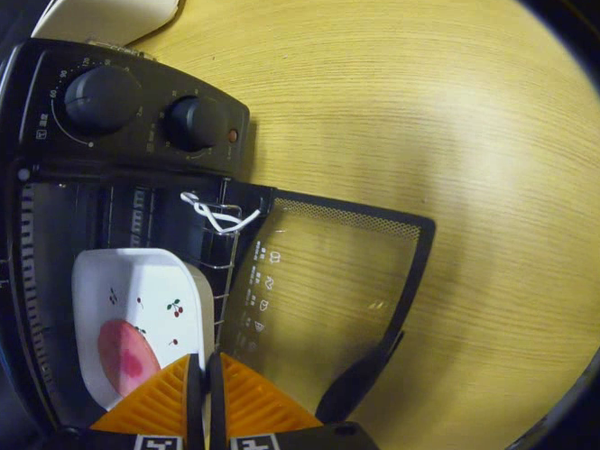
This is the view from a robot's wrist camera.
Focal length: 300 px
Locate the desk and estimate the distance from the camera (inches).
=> (436, 127), 6.9 inches
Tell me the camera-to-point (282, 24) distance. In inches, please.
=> approximately 8.3 inches
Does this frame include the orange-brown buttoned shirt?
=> no
